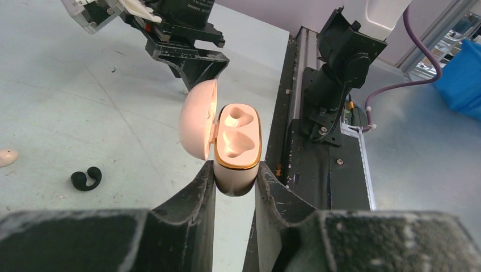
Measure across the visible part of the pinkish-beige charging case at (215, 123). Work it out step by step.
Actual span: about 4.8 cm
Edges: (189, 93), (257, 172)
Span in the image = sqrt((257 - 189)^2 + (172 - 93)^2) = 104 px
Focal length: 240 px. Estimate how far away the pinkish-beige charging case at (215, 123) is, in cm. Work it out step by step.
Depth = focal length * actual span / span in the image = 240 * 4.8 / 104 = 11.1 cm
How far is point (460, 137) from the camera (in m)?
0.514
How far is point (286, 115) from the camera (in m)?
0.417
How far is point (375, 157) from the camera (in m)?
0.399
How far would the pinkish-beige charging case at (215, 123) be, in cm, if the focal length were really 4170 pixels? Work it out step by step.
Depth = focal length * actual span / span in the image = 4170 * 4.8 / 104 = 192.5 cm
